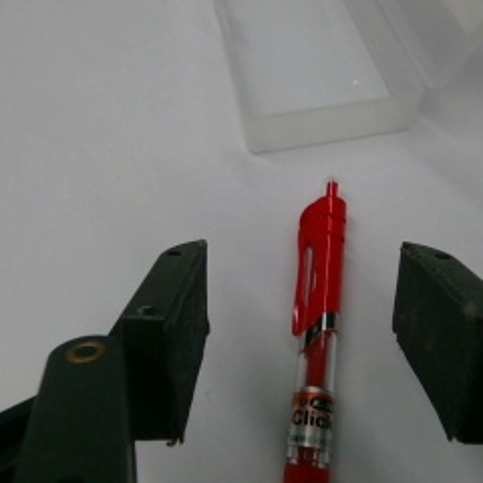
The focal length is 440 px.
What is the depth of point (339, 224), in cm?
15.5
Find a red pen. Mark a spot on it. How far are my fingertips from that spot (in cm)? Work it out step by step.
Where the fingertips would meet: pixel (293, 266), depth ≈ 11.2 cm
Red pen: pixel (323, 216), depth ≈ 15.6 cm
Ahead = object depth - fingertip depth = 15.6 - 11.2 = 4.4 cm
Right of the fingertips ≈ 1.4 cm
Down from the fingertips ≈ -1.5 cm
Distance = sqrt(ahead^2 + right^2 + down^2) = sqrt(4.4^2 + 1.4^2 + (-1.5)^2) = 4.9 cm
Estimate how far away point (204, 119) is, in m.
0.19
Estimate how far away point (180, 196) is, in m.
0.17
